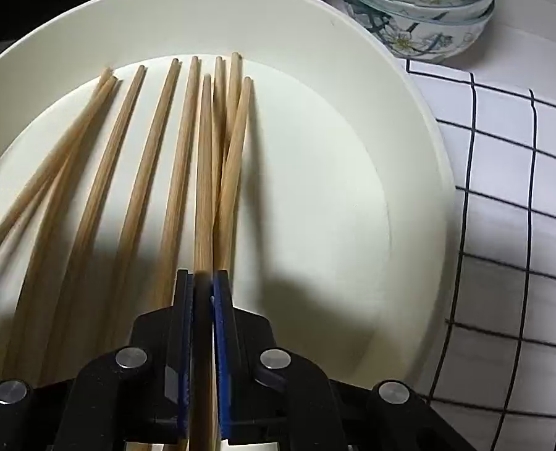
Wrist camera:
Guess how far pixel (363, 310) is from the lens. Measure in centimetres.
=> About 16.3 centimetres
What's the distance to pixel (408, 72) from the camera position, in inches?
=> About 9.1 inches
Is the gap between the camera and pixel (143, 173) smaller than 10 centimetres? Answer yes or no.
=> No
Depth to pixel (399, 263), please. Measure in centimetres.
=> About 15.5 centimetres
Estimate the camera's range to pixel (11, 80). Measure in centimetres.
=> About 19.8 centimetres
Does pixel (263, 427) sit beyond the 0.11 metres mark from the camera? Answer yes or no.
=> No
